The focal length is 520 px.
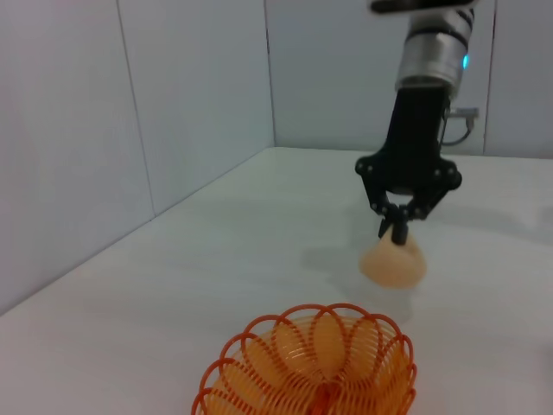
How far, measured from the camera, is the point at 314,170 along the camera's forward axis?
0.890m

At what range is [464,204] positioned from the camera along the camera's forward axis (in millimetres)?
719

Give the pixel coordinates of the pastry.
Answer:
[393, 264]

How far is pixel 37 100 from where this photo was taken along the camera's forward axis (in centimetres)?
53.9

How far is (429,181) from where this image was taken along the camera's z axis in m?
0.454

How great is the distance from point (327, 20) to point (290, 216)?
388mm

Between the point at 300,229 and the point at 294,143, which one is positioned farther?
the point at 294,143

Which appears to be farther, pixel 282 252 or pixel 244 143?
pixel 244 143

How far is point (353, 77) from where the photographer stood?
92.4cm

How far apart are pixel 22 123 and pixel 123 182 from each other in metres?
0.164

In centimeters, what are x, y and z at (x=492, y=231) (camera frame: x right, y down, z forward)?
(26.6, 2.6, 63.8)

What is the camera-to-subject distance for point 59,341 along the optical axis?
0.482 meters

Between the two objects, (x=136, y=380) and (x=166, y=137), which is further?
(x=166, y=137)

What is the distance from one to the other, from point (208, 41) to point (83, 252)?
370 mm

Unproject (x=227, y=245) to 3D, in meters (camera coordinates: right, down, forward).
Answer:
(-0.053, 0.044, 0.642)

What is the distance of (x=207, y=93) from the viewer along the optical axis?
80.8cm

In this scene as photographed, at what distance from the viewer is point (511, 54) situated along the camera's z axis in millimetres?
830

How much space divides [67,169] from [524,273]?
19.60 inches
